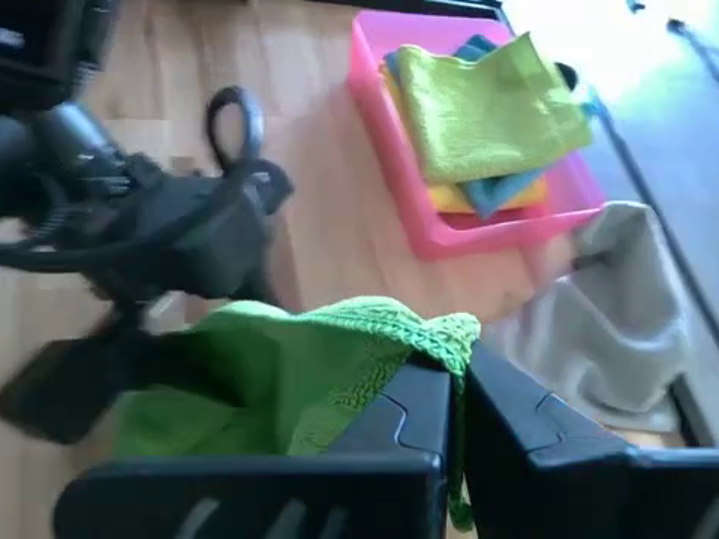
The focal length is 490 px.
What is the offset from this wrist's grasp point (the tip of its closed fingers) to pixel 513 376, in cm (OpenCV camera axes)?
(0.5, -0.1, -2.8)

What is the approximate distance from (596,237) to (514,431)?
44.2cm

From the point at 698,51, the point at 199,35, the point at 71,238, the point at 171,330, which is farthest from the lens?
the point at 698,51

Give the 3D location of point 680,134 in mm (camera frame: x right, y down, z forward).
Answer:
(1509, -638, 2145)

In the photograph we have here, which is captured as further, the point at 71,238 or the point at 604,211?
the point at 604,211

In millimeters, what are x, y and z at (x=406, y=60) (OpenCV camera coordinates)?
(45, -196, 454)

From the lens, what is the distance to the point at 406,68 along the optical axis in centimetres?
45.3

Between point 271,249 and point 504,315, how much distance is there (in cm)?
21.4

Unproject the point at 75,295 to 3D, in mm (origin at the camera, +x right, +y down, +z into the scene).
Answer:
(-196, 18, 356)

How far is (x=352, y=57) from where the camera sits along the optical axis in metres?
0.494

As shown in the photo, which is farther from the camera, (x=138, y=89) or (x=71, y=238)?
(x=138, y=89)

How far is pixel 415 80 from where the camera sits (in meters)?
0.448

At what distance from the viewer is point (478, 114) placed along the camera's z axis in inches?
18.27

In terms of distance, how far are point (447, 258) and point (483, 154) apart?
100 mm

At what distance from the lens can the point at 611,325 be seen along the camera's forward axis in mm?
405

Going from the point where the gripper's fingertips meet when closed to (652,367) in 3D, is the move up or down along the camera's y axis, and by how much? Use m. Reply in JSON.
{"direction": "down", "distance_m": 0.063}

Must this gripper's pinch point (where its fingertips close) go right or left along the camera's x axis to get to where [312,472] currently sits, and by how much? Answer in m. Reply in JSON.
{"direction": "left", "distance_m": 0.024}

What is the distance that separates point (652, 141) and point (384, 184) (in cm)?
210.8

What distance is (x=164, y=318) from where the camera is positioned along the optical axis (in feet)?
1.191

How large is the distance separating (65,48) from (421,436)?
205mm

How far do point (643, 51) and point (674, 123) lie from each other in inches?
19.63

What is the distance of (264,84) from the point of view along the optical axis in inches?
19.37

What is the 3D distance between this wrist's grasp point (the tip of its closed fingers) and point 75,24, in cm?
19.3

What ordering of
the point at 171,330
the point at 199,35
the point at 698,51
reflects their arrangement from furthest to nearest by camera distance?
the point at 698,51 → the point at 199,35 → the point at 171,330

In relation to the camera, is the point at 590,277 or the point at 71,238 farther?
the point at 590,277

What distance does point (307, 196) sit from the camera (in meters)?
0.443

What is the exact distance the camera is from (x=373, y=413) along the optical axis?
0.225 feet
